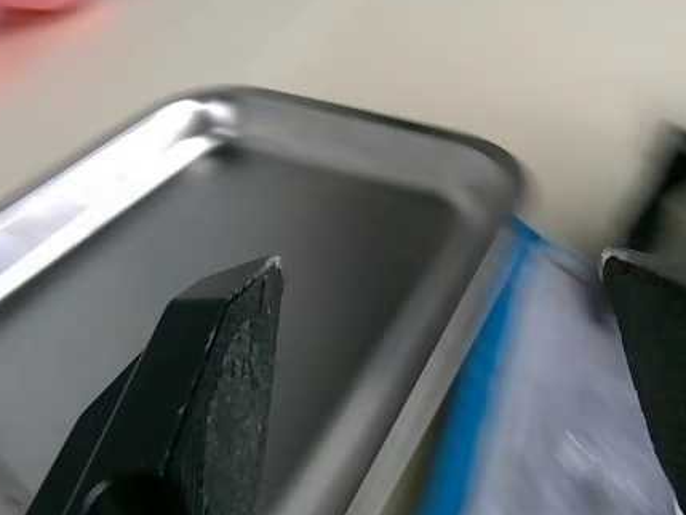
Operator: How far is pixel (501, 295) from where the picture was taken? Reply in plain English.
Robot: From the viewpoint of this photo, pixel (501, 295) is 0.230 m away.
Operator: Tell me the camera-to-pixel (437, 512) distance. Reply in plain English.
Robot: Pixel (437, 512) has a depth from the camera of 0.173 m.
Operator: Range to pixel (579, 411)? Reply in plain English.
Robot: From the viewpoint of this photo, pixel (579, 411) is 0.200 m away.
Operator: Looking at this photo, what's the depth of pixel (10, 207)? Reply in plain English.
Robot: The range from the camera to pixel (10, 207) is 0.285 m.
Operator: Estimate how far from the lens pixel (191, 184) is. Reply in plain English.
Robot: The depth of pixel (191, 184) is 0.336 m.
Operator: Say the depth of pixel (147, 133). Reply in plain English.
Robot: The camera is separated from pixel (147, 133) by 0.328 m.
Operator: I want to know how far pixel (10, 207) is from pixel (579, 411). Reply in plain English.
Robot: The segment joining pixel (10, 207) and pixel (579, 411) has a length of 0.249 m.
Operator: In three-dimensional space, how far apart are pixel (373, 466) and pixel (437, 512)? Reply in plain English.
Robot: The estimated distance from pixel (437, 512) to pixel (373, 466) is 0.031 m.
